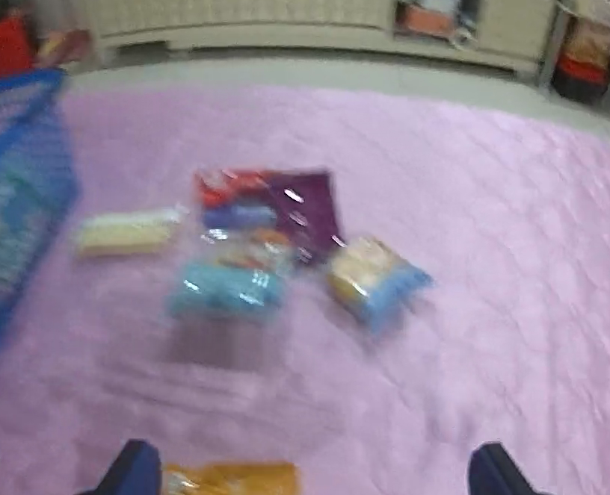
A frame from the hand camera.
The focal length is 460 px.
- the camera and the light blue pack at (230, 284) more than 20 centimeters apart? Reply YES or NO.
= YES
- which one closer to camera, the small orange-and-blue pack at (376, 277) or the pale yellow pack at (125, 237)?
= small orange-and-blue pack
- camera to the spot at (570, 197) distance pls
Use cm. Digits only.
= 40.4
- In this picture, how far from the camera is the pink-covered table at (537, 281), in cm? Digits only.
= 32.9
